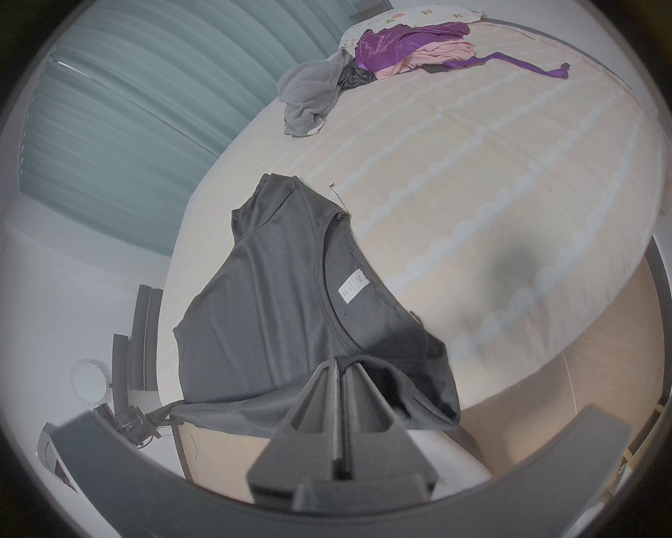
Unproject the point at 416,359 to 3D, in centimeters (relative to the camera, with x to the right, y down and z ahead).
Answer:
(6.6, 7.3, 13.0)

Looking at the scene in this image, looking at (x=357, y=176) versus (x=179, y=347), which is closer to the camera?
(x=357, y=176)

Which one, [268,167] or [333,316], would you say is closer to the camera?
[333,316]

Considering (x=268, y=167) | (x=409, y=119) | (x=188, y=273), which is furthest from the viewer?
(x=188, y=273)

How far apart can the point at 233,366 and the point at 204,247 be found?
40.9 centimetres

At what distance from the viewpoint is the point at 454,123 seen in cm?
17.3

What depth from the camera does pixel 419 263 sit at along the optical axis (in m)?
0.159

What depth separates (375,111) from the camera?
0.859ft

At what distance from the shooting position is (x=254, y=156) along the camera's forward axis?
0.502m

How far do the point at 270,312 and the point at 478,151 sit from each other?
328 mm

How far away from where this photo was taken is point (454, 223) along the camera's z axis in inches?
5.88

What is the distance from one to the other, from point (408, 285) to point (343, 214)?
11.4cm

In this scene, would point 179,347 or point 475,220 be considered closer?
point 475,220

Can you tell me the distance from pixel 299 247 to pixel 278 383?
7.06 inches

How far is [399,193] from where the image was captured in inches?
7.49

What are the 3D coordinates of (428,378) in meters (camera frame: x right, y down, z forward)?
(0.068, 0.080, 0.112)

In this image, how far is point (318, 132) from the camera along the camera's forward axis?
33.3 cm

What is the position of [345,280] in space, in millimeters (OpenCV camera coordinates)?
(11, 12, 192)

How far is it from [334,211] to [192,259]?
60.0 cm

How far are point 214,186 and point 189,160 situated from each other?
1.041m

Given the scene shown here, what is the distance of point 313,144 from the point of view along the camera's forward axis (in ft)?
1.064

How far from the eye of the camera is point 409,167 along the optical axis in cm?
19.3

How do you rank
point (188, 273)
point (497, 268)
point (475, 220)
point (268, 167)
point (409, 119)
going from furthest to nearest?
point (188, 273)
point (268, 167)
point (409, 119)
point (475, 220)
point (497, 268)
